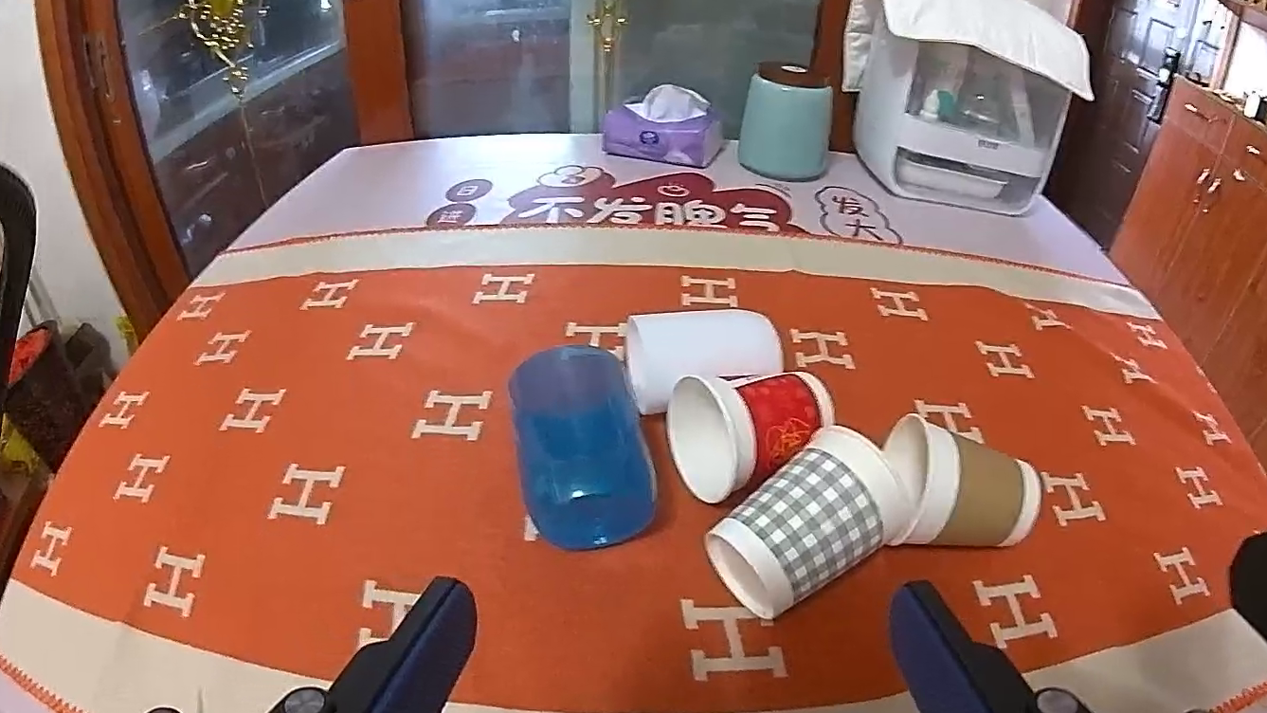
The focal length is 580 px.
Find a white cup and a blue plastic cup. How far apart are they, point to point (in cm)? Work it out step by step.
White cup: at (833, 503), depth ≈ 27.1 cm
Blue plastic cup: at (581, 448), depth ≈ 29.7 cm
Difference across the image ≈ 12.7 cm
Depth difference = 29.7 - 27.1 = 2.6 cm
Distance = sqrt(difference across the image^2 + depth difference^2) = sqrt(12.7^2 + 2.6^2) = 13.0 cm
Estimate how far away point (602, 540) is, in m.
0.307
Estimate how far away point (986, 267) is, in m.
0.579
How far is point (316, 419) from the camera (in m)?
0.363
